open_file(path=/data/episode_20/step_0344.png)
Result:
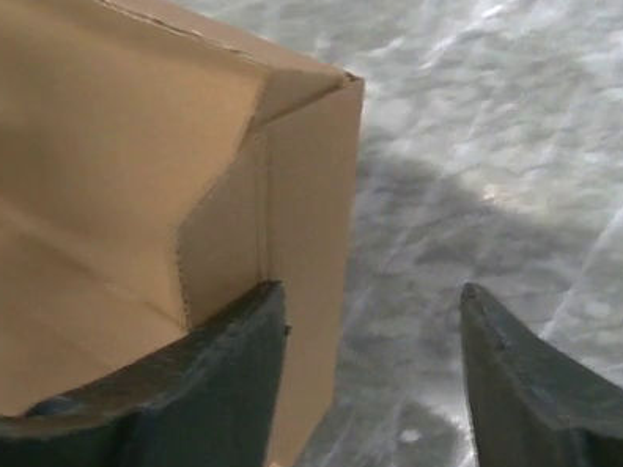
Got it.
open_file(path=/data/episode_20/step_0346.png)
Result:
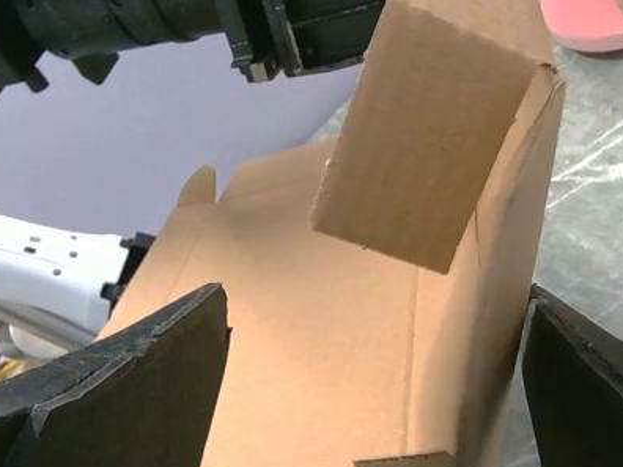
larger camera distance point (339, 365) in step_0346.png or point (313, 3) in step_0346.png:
point (313, 3) in step_0346.png
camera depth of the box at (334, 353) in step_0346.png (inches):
9.1
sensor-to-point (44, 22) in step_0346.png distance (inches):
12.2
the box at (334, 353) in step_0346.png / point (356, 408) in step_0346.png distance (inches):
1.1
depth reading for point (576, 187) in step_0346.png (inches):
16.7
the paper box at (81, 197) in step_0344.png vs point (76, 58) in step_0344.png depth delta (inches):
1.6
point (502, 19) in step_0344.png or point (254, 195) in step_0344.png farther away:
point (502, 19) in step_0344.png
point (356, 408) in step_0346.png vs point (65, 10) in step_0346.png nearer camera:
point (356, 408) in step_0346.png
